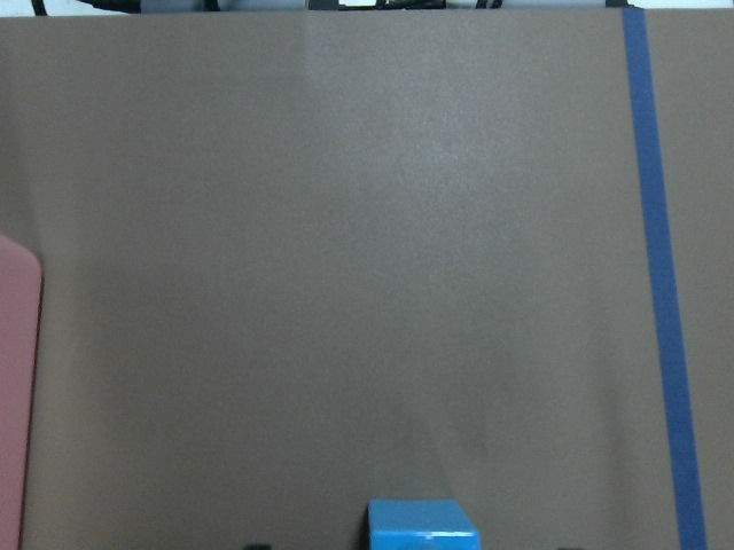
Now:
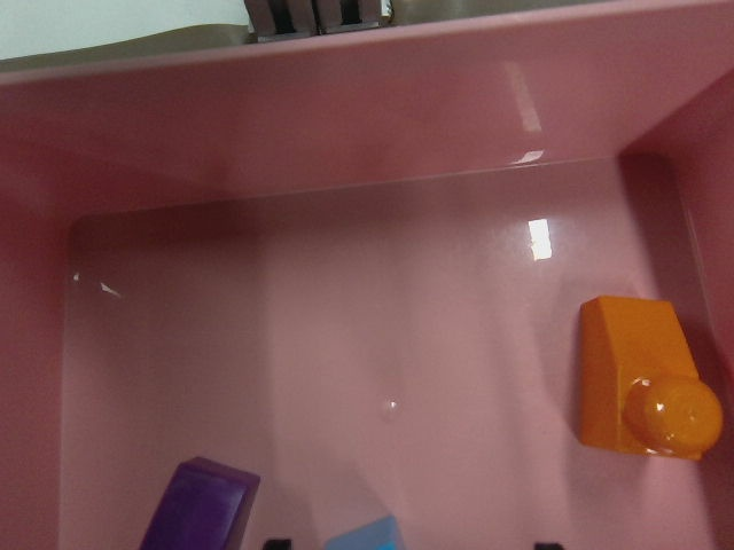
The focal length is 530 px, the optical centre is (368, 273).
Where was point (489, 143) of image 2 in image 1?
out of view
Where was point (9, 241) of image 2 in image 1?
out of view
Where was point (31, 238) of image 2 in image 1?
out of view
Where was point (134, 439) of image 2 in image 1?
out of view
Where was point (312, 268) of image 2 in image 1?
out of view
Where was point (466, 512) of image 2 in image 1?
out of view
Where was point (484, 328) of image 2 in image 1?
out of view
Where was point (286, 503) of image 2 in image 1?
out of view
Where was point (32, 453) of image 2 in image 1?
out of view
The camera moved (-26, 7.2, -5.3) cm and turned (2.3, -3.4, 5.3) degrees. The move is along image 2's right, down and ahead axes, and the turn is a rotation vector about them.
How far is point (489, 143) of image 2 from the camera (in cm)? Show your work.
Same point in image 1: out of view, so can't triangulate
Depth ~ 24.1 cm
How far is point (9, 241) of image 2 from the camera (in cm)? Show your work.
Same point in image 1: out of view, so can't triangulate
Depth ~ 22.9 cm
